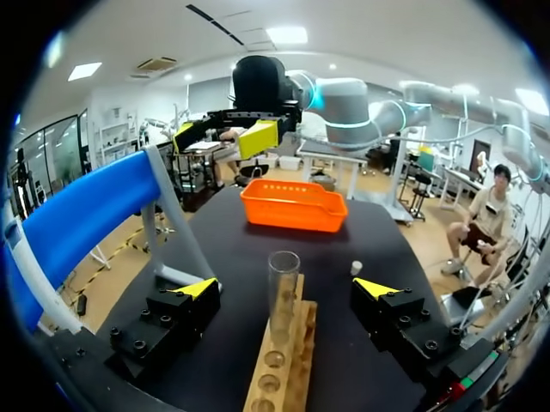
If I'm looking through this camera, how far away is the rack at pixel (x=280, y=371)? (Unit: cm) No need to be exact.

The rack at pixel (x=280, y=371) sits about 14 centimetres away.

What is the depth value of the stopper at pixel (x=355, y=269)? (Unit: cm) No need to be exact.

It's 36 centimetres away.

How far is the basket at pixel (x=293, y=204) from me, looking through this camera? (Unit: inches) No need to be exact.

18 inches from the camera.

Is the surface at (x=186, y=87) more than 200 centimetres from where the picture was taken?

Yes

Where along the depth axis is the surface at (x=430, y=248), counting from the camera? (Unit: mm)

It's 1579 millimetres away.

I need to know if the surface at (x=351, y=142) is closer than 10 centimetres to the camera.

No

